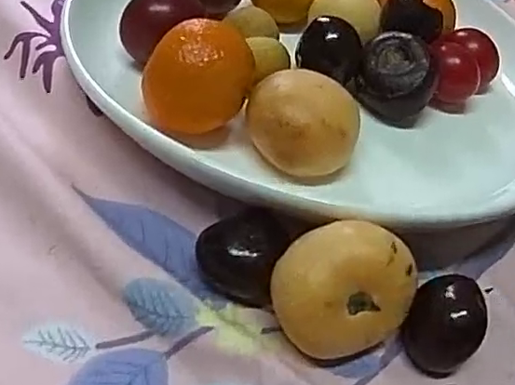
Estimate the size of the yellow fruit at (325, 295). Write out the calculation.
Actual size ≈ 4.6 cm
Edge pixels: (275, 316), (414, 259)
Size in the image = √((414 - 275)² + (316 - 259)²) = 150 px
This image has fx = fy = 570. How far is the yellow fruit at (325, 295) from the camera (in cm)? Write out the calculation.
Depth = focal length · actual size / size in the image = 570 · 4.6 / 150 = 17.5 cm
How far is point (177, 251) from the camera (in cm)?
20.2
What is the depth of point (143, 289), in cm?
18.6
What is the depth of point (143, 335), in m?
0.179
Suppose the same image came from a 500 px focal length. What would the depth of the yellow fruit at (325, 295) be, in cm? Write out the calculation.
Depth = focal length · actual size / size in the image = 500 · 4.6 / 150 = 15.3 cm
